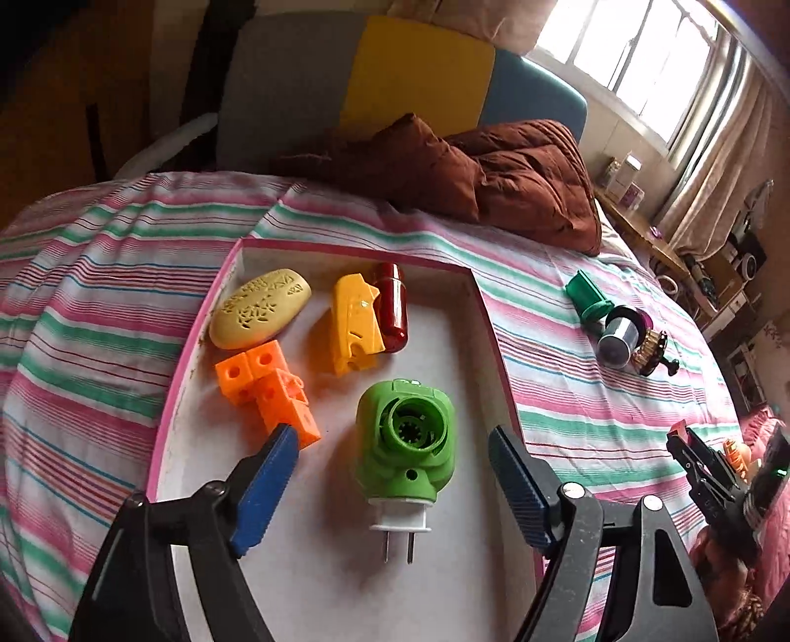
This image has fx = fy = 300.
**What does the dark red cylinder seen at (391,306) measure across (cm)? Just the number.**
2.2

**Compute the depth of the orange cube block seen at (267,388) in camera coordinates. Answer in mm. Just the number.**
146

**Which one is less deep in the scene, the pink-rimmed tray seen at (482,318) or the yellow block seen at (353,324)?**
yellow block

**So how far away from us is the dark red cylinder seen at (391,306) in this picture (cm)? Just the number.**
19.7

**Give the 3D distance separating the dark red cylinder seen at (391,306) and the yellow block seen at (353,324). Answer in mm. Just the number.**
31

